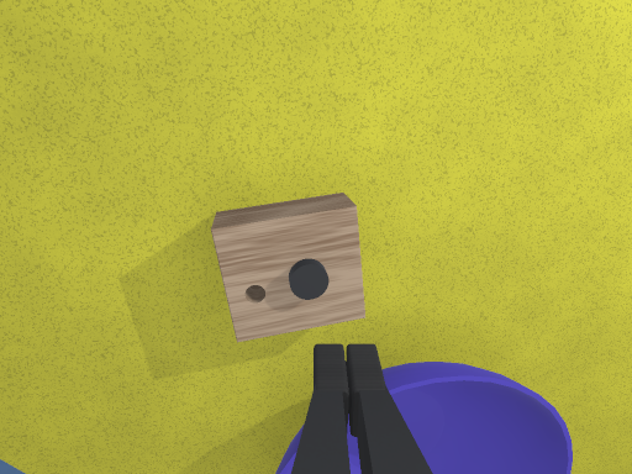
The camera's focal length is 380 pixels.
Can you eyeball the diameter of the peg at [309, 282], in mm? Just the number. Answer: 19
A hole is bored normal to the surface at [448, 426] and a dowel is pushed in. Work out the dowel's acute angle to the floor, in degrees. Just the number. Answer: 81
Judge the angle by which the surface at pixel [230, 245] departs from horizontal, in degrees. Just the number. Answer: 0
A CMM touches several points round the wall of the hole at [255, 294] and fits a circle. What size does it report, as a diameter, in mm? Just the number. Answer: 10
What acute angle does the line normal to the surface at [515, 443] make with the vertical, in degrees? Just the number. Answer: 52
